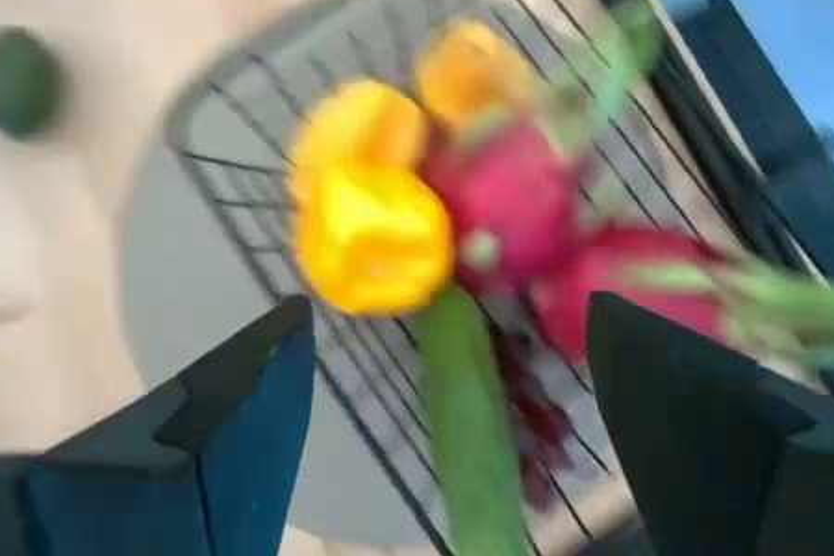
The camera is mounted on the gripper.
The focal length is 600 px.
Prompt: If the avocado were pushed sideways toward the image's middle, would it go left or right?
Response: Right

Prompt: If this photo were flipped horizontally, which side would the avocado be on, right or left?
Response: Right

